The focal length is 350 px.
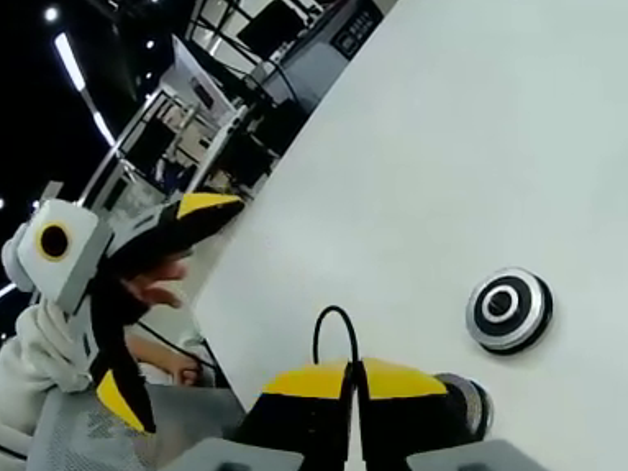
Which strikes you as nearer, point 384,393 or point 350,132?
point 384,393

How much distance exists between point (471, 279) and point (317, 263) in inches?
7.13

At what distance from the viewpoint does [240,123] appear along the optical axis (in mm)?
736

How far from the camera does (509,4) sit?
12.63 inches

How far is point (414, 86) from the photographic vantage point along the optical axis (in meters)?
0.40

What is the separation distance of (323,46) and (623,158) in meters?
2.10

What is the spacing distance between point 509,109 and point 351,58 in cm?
202.0

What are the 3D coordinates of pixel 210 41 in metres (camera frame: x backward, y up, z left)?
(-4.571, 2.901, 1.655)

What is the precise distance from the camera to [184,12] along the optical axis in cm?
397.7

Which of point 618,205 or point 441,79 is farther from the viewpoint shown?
point 441,79

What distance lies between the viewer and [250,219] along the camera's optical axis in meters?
0.62

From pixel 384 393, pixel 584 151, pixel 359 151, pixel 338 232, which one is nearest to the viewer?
pixel 384 393

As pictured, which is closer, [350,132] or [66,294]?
[66,294]

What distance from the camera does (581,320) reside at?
0.402ft

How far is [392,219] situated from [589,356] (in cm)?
19.9

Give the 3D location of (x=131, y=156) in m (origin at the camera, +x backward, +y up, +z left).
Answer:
(-3.266, 0.777, 1.949)

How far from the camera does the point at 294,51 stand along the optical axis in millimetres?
2154

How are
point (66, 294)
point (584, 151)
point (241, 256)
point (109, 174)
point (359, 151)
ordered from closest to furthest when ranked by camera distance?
point (584, 151)
point (66, 294)
point (359, 151)
point (241, 256)
point (109, 174)

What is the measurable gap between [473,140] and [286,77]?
7.472 ft

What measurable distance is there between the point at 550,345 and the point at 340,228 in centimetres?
24.3

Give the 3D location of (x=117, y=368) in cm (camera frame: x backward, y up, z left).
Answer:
(-17.7, -8.3, 12.0)

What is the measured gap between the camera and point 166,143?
335.3 cm

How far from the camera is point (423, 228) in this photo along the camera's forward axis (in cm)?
25.1
